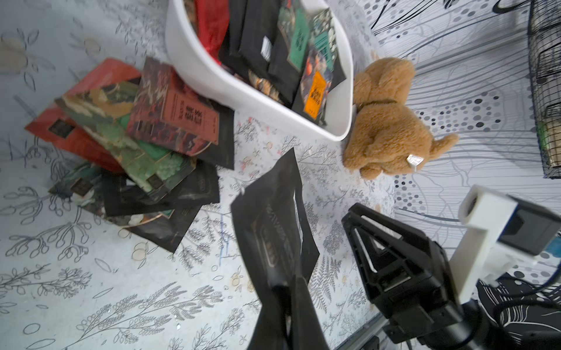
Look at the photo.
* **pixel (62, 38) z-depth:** 13.6 centimeters.
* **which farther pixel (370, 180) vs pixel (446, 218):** Pixel (446, 218).
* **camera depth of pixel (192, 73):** 16.5 centimeters.
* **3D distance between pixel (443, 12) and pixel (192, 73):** 68.7 centimeters.
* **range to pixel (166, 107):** 16.5 centimeters.
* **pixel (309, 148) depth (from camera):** 33.3 centimeters.
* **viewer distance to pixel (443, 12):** 51.6 centimeters.
